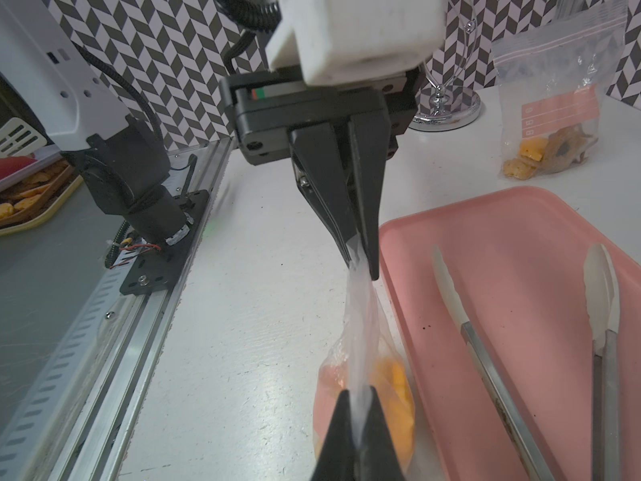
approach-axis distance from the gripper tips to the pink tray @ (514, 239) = 21.5 centimetres.
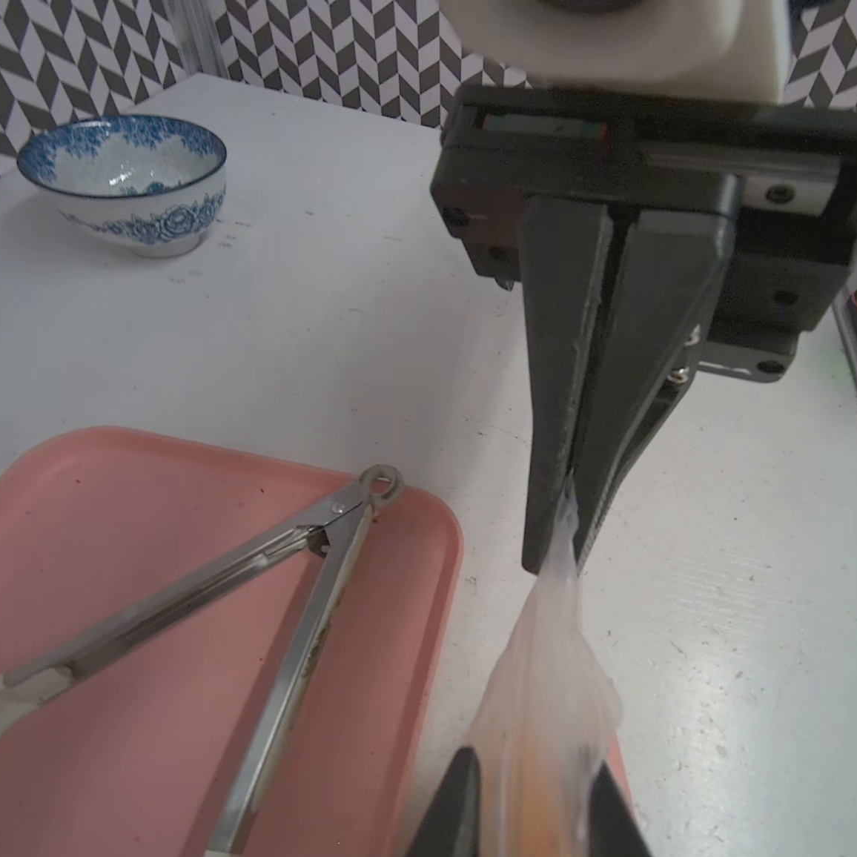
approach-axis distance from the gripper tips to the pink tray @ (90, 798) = 5.4 centimetres.
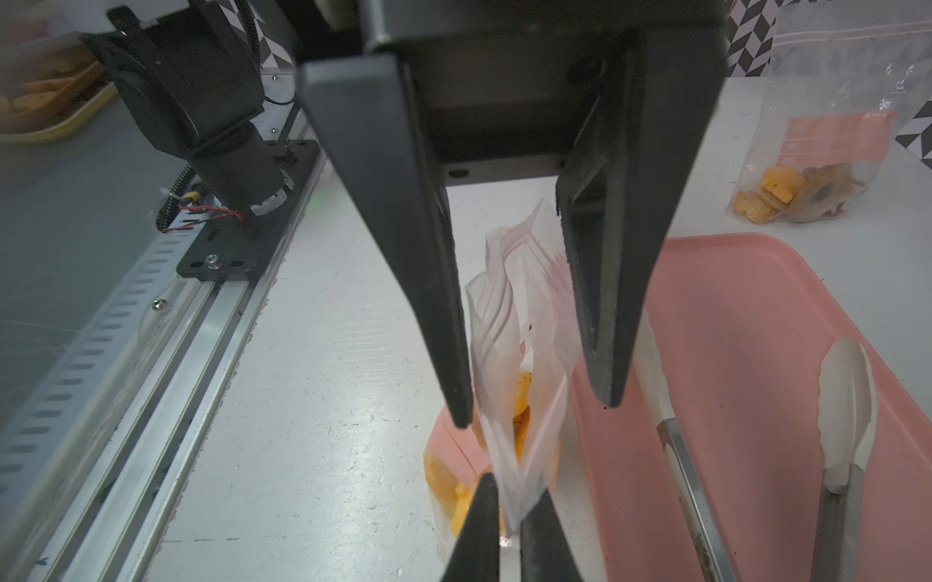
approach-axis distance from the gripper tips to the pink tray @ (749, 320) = 17.5 centimetres.
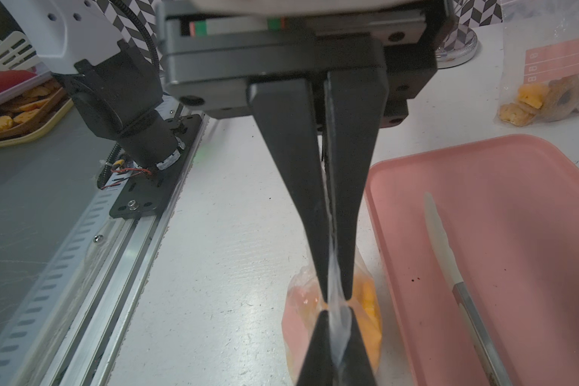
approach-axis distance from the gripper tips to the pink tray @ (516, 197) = 17.2 centimetres.
